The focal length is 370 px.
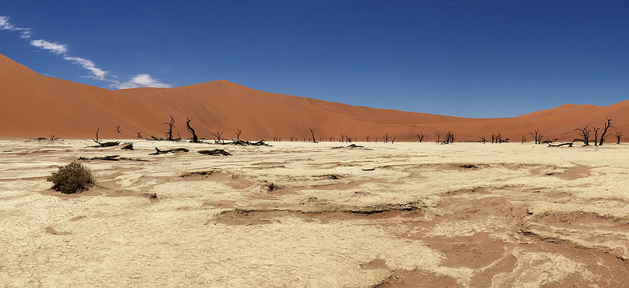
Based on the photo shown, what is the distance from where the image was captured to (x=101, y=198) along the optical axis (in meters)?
5.72

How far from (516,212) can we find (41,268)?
5.10m

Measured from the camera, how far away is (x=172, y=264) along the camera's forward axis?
3153mm

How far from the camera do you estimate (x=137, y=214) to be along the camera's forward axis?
15.7 feet

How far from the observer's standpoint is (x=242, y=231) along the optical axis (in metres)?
4.13

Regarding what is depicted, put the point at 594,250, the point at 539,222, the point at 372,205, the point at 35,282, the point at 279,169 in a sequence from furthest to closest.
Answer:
1. the point at 279,169
2. the point at 372,205
3. the point at 539,222
4. the point at 594,250
5. the point at 35,282

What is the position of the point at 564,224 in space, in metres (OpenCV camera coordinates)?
(2.81, 0.90, 4.20)

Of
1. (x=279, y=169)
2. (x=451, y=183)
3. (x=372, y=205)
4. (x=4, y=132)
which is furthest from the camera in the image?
(x=4, y=132)

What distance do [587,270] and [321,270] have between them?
2241 mm

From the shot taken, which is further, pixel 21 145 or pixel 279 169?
pixel 21 145

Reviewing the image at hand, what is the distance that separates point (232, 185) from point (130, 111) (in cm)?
6097

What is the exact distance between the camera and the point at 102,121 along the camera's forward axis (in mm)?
46560

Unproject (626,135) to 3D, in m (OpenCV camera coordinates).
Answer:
(43.48, -1.20, 51.77)

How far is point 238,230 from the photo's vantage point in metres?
4.17

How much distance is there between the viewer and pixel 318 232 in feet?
13.6

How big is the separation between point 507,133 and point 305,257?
85859mm

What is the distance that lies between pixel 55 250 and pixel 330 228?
8.85 ft

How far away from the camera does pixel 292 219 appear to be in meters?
4.64

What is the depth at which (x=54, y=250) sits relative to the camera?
11.3 feet

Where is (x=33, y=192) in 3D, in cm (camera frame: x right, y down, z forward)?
(-455, 78, 605)

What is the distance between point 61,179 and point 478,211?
6.50 metres

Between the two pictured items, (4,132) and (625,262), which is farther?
(4,132)

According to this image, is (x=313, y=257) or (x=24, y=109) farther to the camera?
(x=24, y=109)
